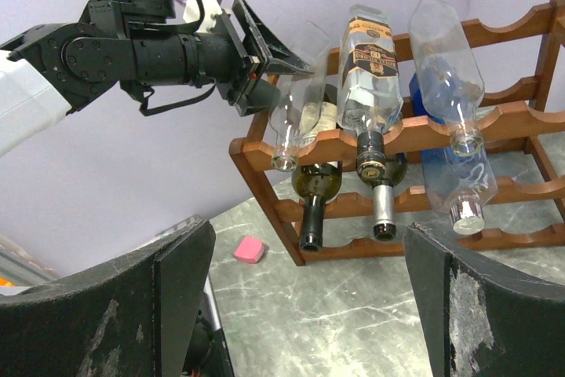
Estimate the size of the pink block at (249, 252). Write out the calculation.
Actual size ≈ 4.4 cm
Edges: (244, 261), (257, 239)
Size in pixels = √((257 − 244)² + (261 − 239)²) = 26 px
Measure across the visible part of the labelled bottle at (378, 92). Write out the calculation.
Actual size ≈ 7.0 cm
Edges: (339, 91), (400, 93)
Size in pixels = √((400 − 339)² + (93 − 91)²) = 61 px
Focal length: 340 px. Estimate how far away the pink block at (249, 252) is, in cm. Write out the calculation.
Depth = focal length × actual size / size in pixels = 340 × 4.4 / 26 = 57.5 cm
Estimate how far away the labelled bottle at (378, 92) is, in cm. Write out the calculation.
Depth = focal length × actual size / size in pixels = 340 × 7.0 / 61 = 39.0 cm
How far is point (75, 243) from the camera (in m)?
0.660
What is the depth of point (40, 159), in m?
0.549
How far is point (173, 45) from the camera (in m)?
0.323
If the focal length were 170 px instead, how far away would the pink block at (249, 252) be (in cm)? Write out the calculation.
Depth = focal length × actual size / size in pixels = 170 × 4.4 / 26 = 28.8 cm
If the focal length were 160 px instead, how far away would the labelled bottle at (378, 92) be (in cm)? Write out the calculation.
Depth = focal length × actual size / size in pixels = 160 × 7.0 / 61 = 18.4 cm
